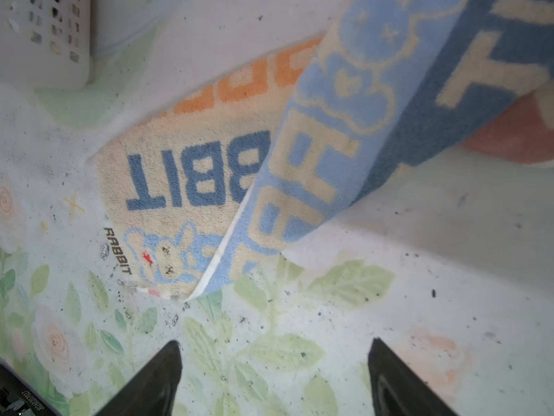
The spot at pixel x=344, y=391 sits 16 cm from the camera.
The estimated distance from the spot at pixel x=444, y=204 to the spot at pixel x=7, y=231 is 47 cm.
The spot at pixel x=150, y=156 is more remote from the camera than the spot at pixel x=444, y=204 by 5 cm.
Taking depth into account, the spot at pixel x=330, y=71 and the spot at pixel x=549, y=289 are 15 cm apart.
